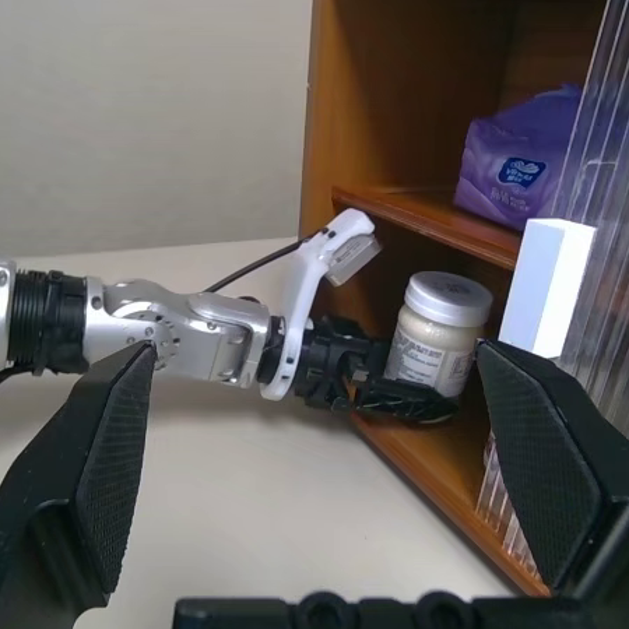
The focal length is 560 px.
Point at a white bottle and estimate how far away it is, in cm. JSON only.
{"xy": [445, 309], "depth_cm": 32.9}
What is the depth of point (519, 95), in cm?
38.5
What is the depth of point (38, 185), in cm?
88.1
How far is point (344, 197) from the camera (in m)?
0.368
